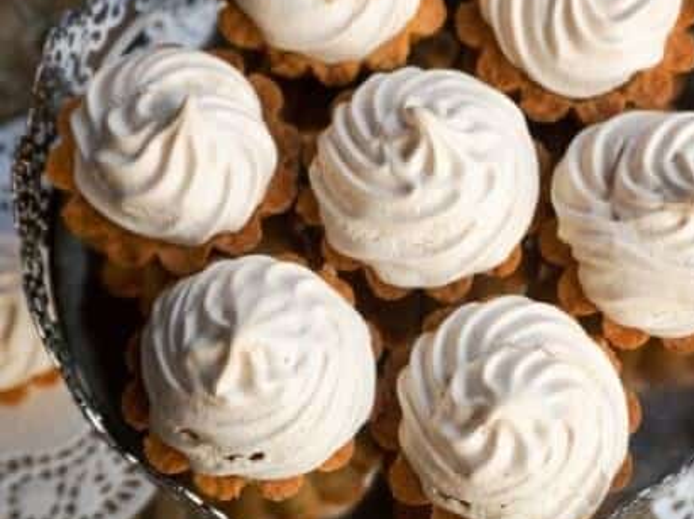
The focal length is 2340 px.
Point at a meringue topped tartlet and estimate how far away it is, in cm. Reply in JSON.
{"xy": [251, 377], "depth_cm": 58.0}
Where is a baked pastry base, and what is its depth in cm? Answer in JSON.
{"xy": [410, 482], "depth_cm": 60.4}
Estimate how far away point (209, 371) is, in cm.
58.0
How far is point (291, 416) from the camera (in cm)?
58.6
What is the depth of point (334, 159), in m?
0.62
